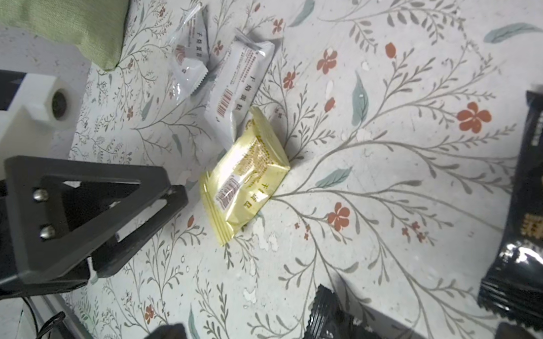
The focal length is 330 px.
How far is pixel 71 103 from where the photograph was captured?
0.280m

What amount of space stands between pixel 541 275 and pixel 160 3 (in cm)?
48.9

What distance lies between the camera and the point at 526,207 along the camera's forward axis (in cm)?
10.7

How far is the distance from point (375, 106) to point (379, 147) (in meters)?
0.023

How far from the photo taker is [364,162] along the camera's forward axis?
182 millimetres

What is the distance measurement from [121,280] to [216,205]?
0.692 ft

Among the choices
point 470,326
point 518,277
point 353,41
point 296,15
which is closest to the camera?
point 518,277

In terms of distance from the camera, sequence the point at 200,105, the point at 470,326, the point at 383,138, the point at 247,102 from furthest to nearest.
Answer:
the point at 200,105 > the point at 247,102 > the point at 383,138 > the point at 470,326

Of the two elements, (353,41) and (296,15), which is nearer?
(353,41)

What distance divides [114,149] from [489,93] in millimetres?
470

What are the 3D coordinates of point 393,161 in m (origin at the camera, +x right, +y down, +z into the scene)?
(0.065, -0.004, 0.167)

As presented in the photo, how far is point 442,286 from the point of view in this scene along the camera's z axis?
141 millimetres

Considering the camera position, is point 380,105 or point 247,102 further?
point 247,102

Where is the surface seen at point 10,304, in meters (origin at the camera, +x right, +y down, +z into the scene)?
(-0.441, 0.218, 0.693)

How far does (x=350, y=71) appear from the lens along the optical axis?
19.9cm

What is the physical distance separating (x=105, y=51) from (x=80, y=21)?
0.043m

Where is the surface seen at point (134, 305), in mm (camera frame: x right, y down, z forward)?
(-131, 126, 371)

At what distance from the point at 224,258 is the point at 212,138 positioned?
10.0 centimetres

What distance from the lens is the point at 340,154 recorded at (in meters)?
0.196

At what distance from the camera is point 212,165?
0.997ft

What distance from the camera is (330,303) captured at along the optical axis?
172 millimetres

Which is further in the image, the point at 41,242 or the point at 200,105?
the point at 200,105

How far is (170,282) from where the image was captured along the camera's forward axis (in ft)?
1.064
